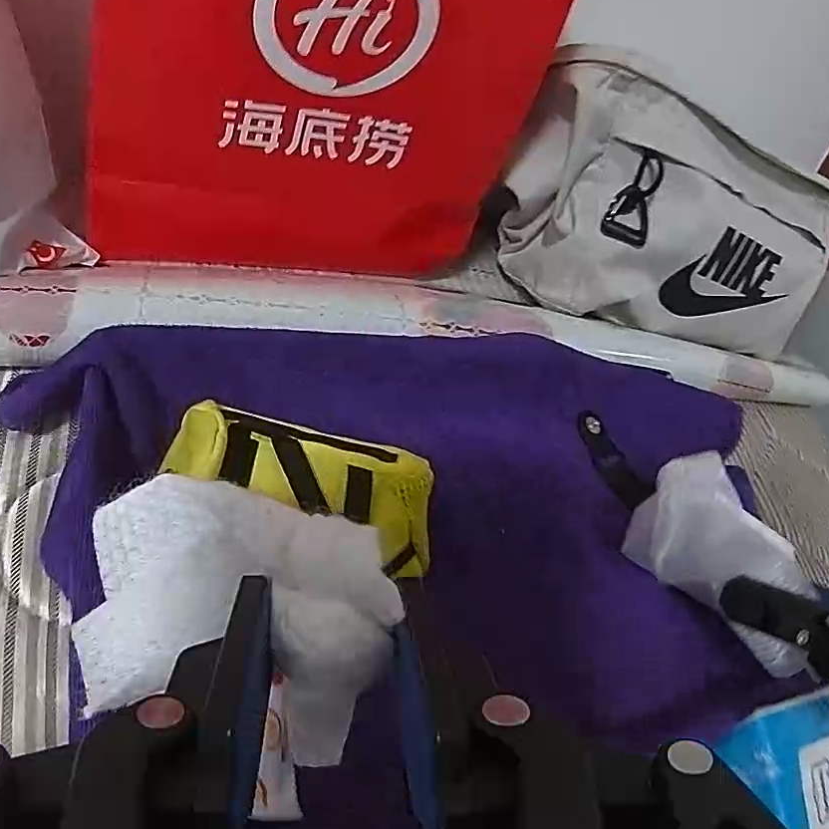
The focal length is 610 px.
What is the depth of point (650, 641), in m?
0.25
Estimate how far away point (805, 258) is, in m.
0.37
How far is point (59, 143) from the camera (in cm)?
27.6
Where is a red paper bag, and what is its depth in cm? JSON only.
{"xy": [330, 28], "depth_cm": 23.1}
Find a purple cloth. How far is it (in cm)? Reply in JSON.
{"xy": [499, 446], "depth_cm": 29.9}
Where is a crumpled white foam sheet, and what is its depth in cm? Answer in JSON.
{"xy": [200, 556], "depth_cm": 12.0}
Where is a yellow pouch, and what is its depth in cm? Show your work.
Location: (310, 471)
Edges: (184, 415), (428, 527)
Apparent size = √((428 − 184)² + (527 − 415)²) = 268 px
Physical size ≈ 10.3 cm
Distance = focal length × physical size ÷ apparent size = 610 × 10.3 ÷ 268 = 23.4 cm
